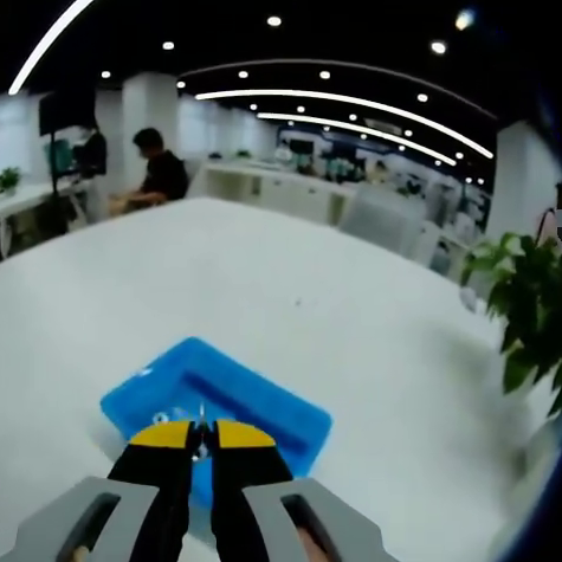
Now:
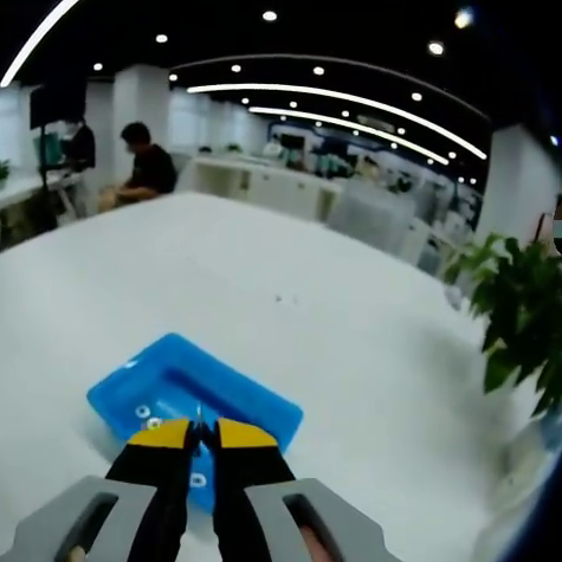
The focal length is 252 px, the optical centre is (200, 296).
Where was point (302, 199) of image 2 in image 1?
[313, 203]
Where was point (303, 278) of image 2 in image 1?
[321, 281]
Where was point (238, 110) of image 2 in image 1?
[246, 116]
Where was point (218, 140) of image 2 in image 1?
[227, 146]
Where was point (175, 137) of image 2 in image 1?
[185, 144]
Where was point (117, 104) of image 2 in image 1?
[126, 112]
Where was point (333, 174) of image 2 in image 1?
[342, 178]
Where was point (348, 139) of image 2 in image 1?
[356, 142]
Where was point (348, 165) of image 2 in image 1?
[357, 168]
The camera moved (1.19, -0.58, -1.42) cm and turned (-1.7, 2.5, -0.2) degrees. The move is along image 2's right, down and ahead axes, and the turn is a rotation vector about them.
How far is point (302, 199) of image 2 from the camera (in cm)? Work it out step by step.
Same point in image 1: (313, 203)
Lens distortion: too large to triangulate
Depth by eye ~ 218.5 cm
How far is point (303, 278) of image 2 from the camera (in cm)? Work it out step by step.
Same point in image 1: (321, 281)
Lens distortion: too large to triangulate
Depth by eye ~ 50.9 cm
